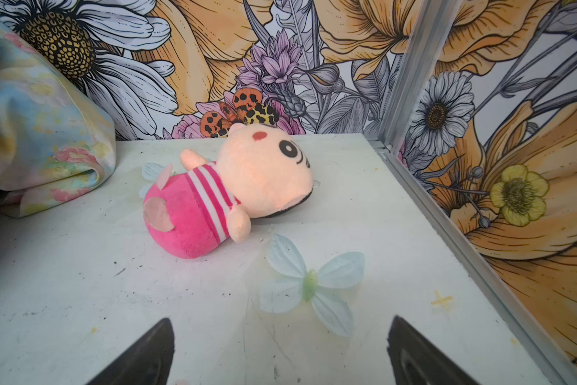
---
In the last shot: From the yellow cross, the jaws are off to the left as seen in the photo.
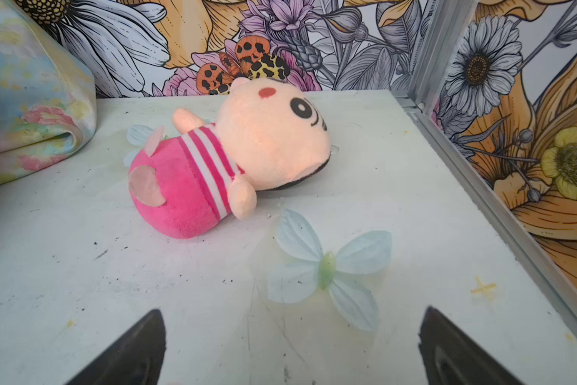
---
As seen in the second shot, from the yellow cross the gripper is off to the left.
